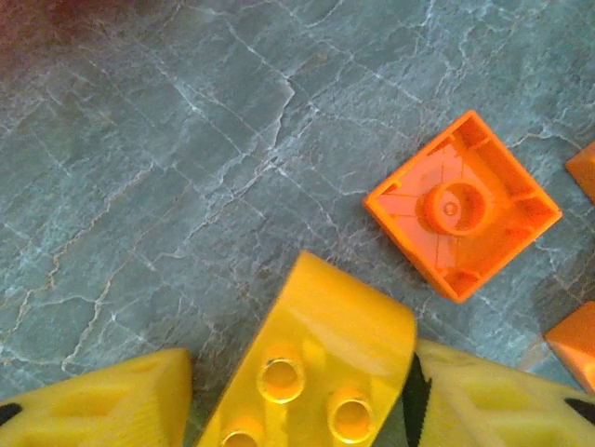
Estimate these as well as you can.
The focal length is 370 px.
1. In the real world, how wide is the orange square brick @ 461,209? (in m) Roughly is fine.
0.03 m
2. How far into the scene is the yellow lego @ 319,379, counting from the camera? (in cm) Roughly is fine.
7 cm
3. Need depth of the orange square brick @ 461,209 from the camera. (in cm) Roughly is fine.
9 cm
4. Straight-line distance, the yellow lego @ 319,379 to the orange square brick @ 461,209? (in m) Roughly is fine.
0.05 m
